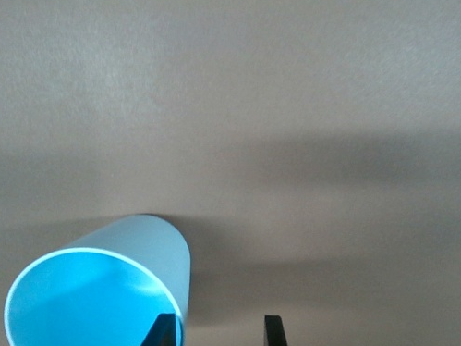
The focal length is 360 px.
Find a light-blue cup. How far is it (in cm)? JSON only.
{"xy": [87, 302], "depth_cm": 20.3}
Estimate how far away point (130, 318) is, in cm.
21.0
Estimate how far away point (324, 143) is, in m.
0.214
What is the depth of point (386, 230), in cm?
22.9
